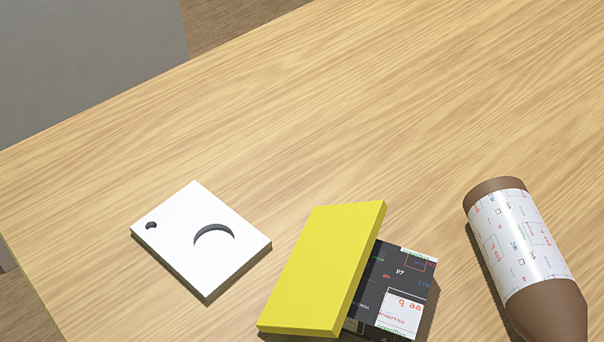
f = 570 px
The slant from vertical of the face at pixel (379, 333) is 0°.
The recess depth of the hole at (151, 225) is 7 mm.
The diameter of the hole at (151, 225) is 11 mm.
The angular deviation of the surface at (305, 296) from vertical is 58°.
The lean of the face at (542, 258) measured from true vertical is 90°.
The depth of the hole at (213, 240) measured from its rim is 7 mm.
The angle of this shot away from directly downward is 41°.
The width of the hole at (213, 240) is 39 mm.
